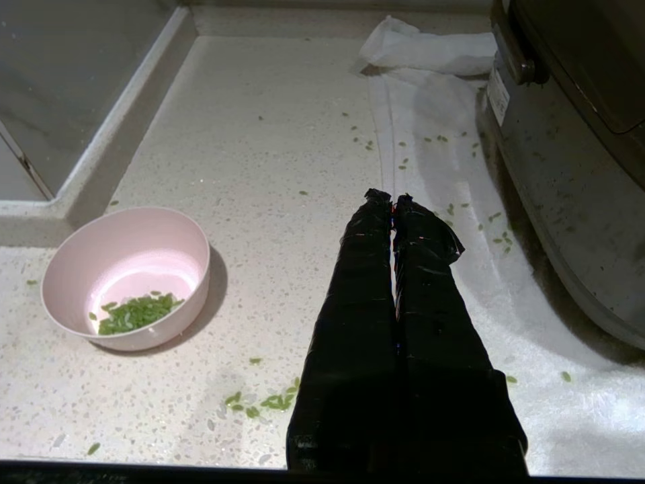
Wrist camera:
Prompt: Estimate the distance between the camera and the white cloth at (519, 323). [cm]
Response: 33.2

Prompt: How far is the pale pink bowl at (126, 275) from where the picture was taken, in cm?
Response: 37.8

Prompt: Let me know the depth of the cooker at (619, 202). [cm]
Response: 23.8

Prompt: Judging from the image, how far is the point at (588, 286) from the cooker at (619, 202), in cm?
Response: 6.6

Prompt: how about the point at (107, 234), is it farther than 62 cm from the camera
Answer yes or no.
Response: No.

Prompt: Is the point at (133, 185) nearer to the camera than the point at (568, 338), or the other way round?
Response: point at (568, 338)

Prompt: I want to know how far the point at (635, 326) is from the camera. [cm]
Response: 26.0

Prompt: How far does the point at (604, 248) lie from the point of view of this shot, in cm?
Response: 25.8

